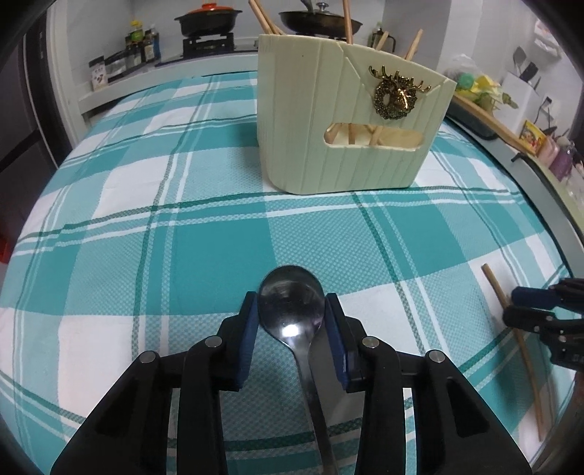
depth excess of the teal-and-white checked tablecloth at (127, 219) over the gold deer-head ornament at (395, 93) = 1.6 in
lens-to-cream utensil holder at (343, 124) distance = 5.4 in
farther target (pixel (153, 211), pixel (453, 288)) = Pixel (153, 211)
viewer distance to pixel (424, 210) = 7.5 in
point-to-point distance the teal-and-white checked tablecloth at (127, 219)–the cream utensil holder at (343, 124) = 7.3 in
pixel (154, 310) vs pixel (243, 101) closest = Pixel (154, 310)
